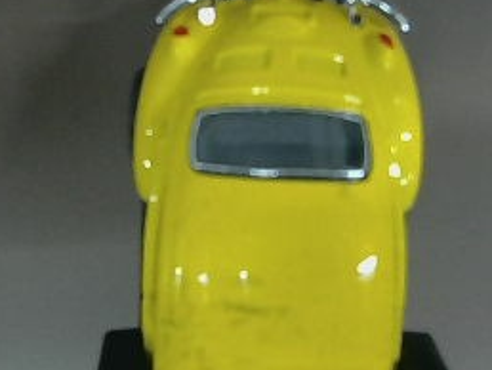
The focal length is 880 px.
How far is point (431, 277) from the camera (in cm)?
18.9
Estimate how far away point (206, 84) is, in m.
0.135
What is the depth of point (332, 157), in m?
0.131
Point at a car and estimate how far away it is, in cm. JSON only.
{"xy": [277, 130], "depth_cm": 13.2}
